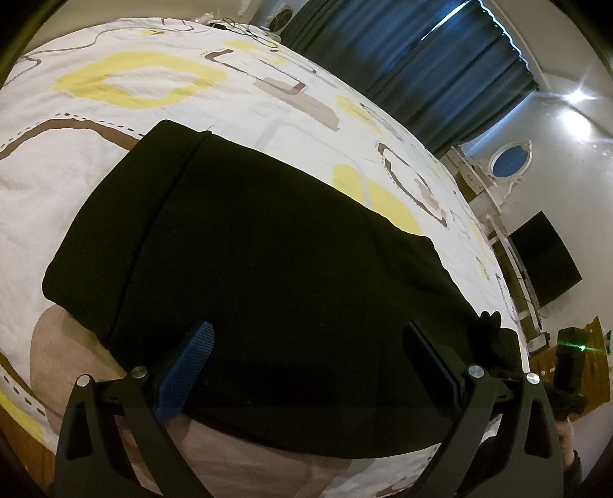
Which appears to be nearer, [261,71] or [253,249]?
[253,249]

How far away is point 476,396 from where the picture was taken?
0.048 m

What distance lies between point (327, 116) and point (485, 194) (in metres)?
2.426

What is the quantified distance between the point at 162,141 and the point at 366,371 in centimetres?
19.8

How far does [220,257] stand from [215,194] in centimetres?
4.2

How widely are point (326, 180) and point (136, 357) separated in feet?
0.831

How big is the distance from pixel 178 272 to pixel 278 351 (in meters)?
0.064

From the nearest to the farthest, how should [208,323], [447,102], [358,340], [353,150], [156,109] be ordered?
[208,323] → [358,340] → [156,109] → [353,150] → [447,102]

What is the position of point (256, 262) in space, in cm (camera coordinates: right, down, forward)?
(-2.8, 0.3, 13.1)

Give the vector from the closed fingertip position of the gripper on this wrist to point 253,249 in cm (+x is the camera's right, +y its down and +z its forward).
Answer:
(-3.0, -3.9, 0.3)

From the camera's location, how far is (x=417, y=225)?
1.230 feet

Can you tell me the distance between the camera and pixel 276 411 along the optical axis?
97 mm

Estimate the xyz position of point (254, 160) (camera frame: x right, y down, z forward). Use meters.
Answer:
(-0.038, -0.069, 0.157)

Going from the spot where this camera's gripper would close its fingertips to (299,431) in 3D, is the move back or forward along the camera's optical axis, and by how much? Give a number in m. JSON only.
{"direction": "back", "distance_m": 0.036}

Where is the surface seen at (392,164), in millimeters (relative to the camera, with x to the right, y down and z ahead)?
(204, -219, 505)

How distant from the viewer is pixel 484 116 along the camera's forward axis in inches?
83.85

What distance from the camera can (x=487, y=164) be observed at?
2277 millimetres

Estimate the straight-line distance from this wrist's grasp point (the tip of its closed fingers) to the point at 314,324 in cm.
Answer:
0.7

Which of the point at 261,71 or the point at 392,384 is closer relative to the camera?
the point at 392,384

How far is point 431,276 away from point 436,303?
3.2cm

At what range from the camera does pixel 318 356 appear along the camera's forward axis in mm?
124

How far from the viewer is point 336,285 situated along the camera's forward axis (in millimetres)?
157

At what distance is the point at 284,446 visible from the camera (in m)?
0.089

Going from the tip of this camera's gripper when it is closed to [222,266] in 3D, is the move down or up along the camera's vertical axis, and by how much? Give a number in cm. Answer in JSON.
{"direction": "up", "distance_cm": 3.0}

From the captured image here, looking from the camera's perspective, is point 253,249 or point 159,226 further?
point 253,249

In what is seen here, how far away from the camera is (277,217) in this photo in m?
0.152

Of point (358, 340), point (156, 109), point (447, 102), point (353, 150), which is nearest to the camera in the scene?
point (358, 340)
